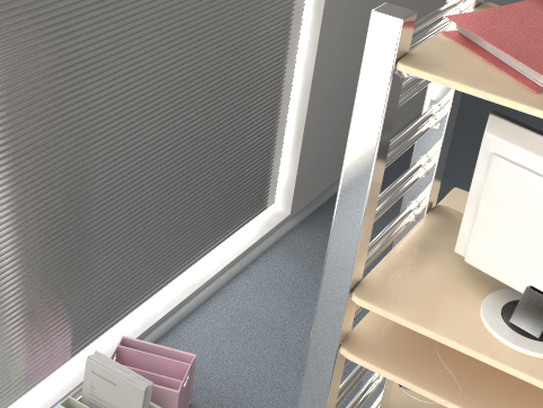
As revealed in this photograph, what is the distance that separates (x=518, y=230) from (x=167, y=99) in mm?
1289

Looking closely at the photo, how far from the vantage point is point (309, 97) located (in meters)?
3.95

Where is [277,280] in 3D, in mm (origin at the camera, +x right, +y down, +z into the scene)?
(23, 291, 3899)

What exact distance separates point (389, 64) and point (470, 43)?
24cm

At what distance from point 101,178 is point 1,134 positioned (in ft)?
1.71

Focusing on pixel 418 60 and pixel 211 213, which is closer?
pixel 418 60

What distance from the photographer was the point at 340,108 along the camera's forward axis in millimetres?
4298

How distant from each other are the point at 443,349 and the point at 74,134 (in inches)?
45.2

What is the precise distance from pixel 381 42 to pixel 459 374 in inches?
33.0

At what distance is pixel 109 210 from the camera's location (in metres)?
3.09

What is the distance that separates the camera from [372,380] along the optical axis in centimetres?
298

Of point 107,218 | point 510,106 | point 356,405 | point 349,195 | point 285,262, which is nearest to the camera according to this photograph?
point 510,106

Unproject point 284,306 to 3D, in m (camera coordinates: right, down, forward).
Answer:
(0.05, 0.38, 3.76)

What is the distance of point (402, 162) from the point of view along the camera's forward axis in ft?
16.0

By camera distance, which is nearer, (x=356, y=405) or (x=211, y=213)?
(x=356, y=405)

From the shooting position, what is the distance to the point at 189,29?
3.10 metres

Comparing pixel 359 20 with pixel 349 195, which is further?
pixel 359 20

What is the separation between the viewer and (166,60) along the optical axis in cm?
305

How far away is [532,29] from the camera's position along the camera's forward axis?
216cm

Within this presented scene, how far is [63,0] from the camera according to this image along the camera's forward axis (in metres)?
2.51

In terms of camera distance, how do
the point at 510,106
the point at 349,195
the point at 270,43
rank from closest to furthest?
the point at 510,106, the point at 349,195, the point at 270,43

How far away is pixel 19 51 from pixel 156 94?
2.26ft

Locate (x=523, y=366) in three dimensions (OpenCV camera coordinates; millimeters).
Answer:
(538, 346, 2198)
